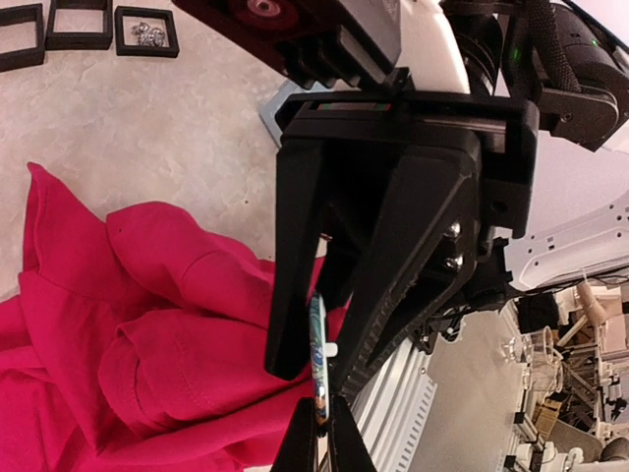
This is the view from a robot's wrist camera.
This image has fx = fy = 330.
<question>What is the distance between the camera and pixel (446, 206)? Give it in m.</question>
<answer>Approximately 0.085 m.</answer>
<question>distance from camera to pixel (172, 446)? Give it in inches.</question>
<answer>Approximately 4.8 in.</answer>
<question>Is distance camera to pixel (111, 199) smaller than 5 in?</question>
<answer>No.</answer>
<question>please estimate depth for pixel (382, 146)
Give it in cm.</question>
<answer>Approximately 10.1 cm.</answer>
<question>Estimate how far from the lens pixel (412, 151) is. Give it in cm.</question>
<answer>Approximately 9.2 cm.</answer>
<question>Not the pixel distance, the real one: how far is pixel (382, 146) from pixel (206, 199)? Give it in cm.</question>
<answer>Approximately 24.0 cm.</answer>
